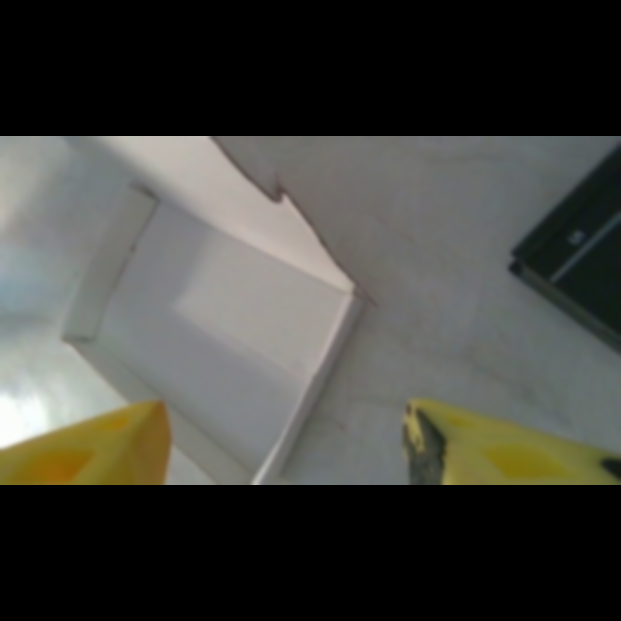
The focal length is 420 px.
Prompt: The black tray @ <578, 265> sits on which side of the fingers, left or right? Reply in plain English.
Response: Confirmed: right.

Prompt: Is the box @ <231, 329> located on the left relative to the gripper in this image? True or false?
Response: true

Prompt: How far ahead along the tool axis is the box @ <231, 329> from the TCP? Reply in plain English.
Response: 170 millimetres along the approach axis.

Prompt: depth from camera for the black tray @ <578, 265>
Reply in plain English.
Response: About 167 millimetres.

